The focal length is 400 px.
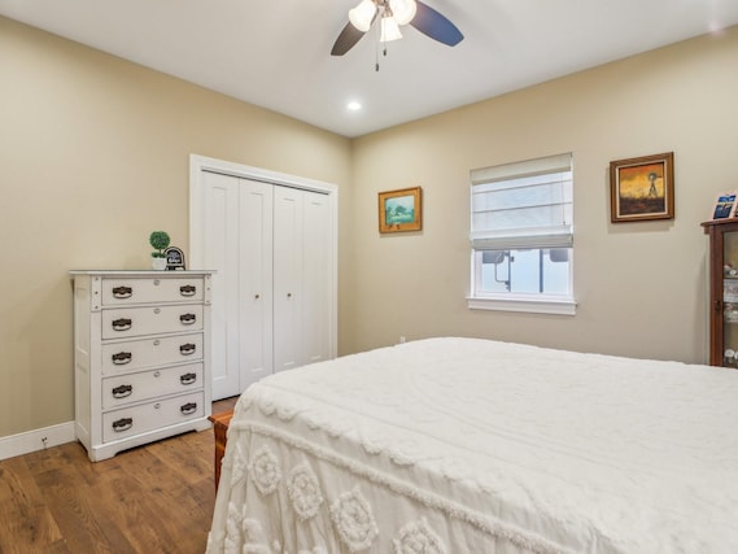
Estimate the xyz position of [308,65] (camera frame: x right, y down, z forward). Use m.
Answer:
(-0.44, -1.54, 2.89)

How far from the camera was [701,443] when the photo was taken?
0.95 m

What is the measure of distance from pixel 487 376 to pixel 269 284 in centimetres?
264

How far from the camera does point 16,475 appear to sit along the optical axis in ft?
7.12

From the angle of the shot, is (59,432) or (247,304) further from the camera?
(247,304)

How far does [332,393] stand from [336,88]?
9.00 ft

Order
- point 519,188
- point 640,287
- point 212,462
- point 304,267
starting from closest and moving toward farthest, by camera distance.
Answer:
point 212,462 < point 640,287 < point 519,188 < point 304,267

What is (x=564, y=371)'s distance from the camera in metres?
1.60

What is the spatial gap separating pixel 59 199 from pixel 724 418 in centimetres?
344

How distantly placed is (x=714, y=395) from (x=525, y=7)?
215 centimetres

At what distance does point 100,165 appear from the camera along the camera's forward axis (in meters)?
2.72

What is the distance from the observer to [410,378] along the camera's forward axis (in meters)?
1.51

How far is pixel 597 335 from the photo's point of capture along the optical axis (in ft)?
9.57

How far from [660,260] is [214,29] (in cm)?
326

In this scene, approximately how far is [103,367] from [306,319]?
1.97 m

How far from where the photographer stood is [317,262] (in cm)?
416

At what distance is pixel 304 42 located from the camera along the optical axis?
2.58m

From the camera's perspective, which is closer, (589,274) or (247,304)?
(589,274)

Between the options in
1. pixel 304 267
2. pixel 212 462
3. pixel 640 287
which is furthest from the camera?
pixel 304 267

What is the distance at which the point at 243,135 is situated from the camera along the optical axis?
138 inches

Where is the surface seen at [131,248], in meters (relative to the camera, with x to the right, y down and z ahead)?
(-1.71, -0.20, 2.86)

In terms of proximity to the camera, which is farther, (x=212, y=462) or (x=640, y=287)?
(x=640, y=287)

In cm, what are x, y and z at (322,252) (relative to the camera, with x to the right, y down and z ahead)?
(-50, -26, 420)
